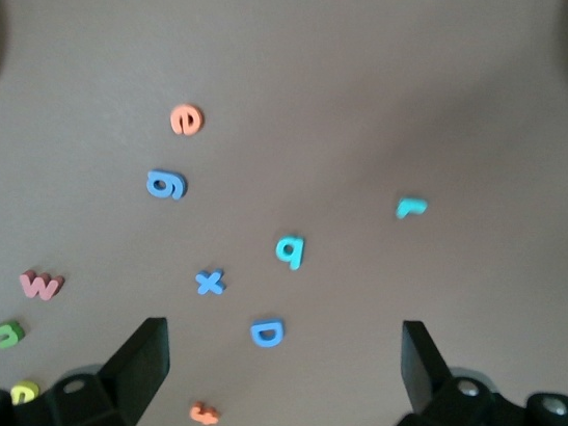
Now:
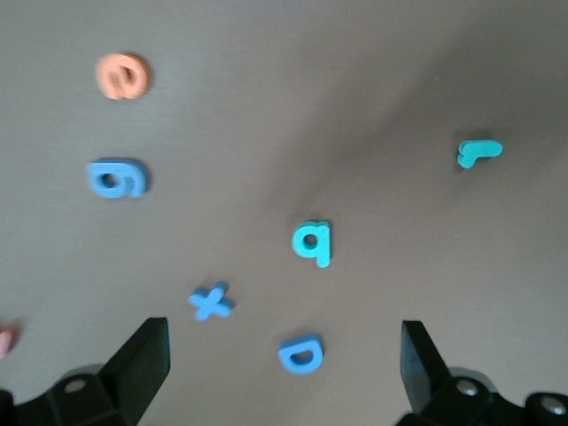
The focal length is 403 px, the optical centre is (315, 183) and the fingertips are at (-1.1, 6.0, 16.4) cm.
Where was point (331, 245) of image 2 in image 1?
[302, 255]
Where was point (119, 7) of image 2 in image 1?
[194, 77]
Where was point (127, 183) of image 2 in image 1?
[171, 188]
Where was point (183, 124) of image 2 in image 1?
[217, 156]
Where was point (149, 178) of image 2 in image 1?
[186, 187]
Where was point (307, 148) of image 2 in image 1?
[297, 186]
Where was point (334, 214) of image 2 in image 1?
[308, 233]
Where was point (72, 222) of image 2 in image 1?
[126, 209]
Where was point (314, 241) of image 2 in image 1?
[291, 250]
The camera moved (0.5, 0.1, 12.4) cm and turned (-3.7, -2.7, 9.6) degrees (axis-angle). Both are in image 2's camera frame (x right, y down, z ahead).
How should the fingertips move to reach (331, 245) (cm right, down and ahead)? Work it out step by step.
In image 1: (302, 255)
Lens distortion: small, but the shift is too small to rely on once the turn is undone
Estimated depth ≈ 28.1 cm
Right of the camera = (x - centre x) · depth / focal length = (331 - 315) · 28.1 / 403 = 1.1 cm
Down from the camera = (y - centre y) · depth / focal length = (245 - 183) · 28.1 / 403 = 4.3 cm
Offset = (right, down, depth) - fingertips = (1.1, 4.3, 28.1) - (-1.1, 6.0, 16.4) = (2.2, -1.7, 11.7) cm
Between the fingers? no
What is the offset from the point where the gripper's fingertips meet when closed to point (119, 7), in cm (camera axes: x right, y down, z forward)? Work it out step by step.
In image 1: (194, 77)
Lens distortion: small
With the camera's turn undone = (194, 77) rotated by (3.7, 2.7, -9.6) degrees = (194, 71)
Shift in x = 194 - 119 = 75 px
Pixels from centre = 194 - 315 = -121 px
Depth = (focal length · move right - pixels from centre · move ahead) / shift = (403 · 0.5 - (-121) · 12.4) / 75 = (201.5 - (-1500.4)) / 75 = 1701.9 / 75 = 22.7 cm
Right of the camera = (x - centre x) · depth / focal length = (119 - 315) · 22.7 / 403 = -11.0 cm
Down from the camera = (y - centre y) · depth / focal length = (7 - 183) · 22.7 / 403 = -9.9 cm
Offset = (right, down, depth) - fingertips = (-11.0, -9.9, 22.7) - (-1.1, 6.0, 16.4) = (-9.9, -15.9, 6.3) cm
Between the fingers? no
